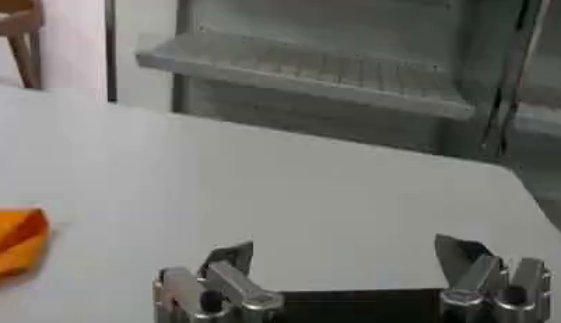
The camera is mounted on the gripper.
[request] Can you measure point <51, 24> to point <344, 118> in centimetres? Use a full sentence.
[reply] Going straight from point <51, 24> to point <344, 118> covers 124 cm.
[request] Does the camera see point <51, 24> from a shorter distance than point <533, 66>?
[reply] no
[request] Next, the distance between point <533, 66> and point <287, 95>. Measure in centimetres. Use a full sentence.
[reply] The vector from point <533, 66> to point <287, 95> has a length of 81 cm.
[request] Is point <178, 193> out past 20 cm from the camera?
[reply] yes
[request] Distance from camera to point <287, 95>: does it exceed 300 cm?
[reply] no
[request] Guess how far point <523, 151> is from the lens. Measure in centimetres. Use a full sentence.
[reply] Point <523, 151> is at a depth of 149 cm.
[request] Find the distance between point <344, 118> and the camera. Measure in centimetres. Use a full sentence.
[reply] From the viewpoint of this photo, point <344, 118> is 155 cm away.
